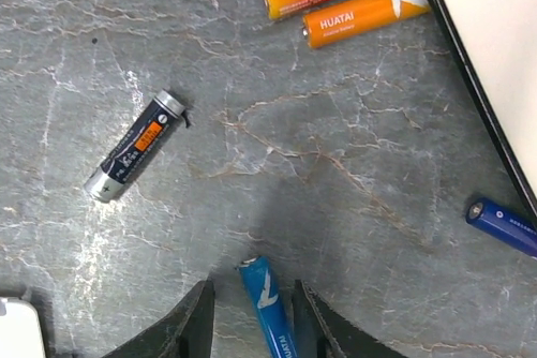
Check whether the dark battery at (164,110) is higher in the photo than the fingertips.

Yes

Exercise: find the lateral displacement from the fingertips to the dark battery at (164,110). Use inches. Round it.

Left: 1 in

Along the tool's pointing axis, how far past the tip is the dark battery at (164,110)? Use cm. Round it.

Approximately 4 cm

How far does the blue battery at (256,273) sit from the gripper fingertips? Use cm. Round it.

Approximately 1 cm

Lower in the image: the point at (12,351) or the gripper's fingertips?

The point at (12,351)

